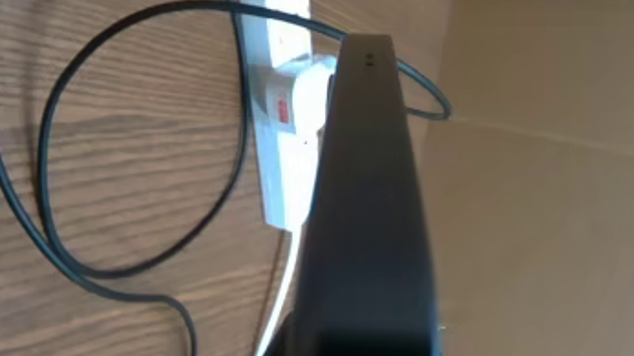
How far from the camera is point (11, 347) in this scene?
1.026ft

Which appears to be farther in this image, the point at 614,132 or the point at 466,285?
the point at 466,285

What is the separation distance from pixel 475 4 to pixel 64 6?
2.220 ft

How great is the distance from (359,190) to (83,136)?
272mm

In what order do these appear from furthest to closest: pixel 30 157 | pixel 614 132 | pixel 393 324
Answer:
1. pixel 614 132
2. pixel 30 157
3. pixel 393 324

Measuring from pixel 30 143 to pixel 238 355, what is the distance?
0.969ft

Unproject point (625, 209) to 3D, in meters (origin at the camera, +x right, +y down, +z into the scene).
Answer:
(0.401, 0.040, 0.766)

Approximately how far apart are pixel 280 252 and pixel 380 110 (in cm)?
45.4

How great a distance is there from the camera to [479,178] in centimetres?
84.5

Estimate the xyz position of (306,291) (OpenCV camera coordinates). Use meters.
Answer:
(-0.001, 0.012, 0.067)

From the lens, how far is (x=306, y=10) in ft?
1.456

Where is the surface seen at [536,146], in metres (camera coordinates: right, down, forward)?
(0.302, -0.043, 0.812)

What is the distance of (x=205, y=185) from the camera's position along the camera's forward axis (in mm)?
425

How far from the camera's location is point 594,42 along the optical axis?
776 millimetres

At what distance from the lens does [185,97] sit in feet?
1.264

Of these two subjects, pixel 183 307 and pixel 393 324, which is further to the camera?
pixel 183 307

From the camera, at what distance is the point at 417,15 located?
0.732m

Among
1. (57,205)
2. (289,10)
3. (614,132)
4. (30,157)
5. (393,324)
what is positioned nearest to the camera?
(393,324)

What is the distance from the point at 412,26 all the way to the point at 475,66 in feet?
0.534

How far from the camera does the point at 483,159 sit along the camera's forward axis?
2.764ft

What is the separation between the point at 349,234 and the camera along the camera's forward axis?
7.5 centimetres

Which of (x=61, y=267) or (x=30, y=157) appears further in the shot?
(x=61, y=267)

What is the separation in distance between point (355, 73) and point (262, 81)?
0.311 m
